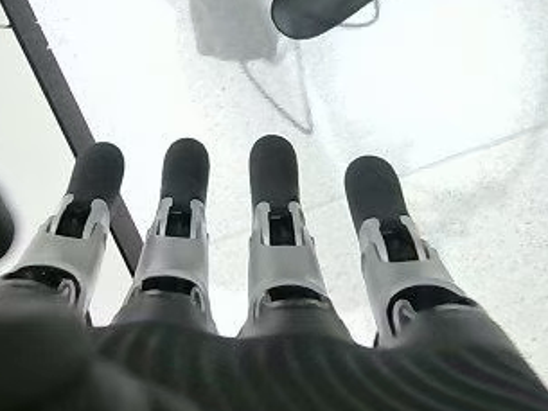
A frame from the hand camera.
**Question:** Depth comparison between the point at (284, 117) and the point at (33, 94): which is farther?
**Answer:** The point at (284, 117) is farther.

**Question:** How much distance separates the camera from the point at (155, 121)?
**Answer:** That's 56.7 cm.

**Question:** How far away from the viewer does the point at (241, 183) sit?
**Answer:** That's 57.9 cm.

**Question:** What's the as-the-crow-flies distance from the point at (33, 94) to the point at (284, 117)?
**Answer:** approx 25.1 cm

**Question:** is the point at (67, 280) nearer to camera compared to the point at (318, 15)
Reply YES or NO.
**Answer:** YES.

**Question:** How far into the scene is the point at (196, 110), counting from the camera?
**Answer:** I'd say 56.2 cm.

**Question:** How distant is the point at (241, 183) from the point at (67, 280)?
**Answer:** Somewhere around 48.6 cm.

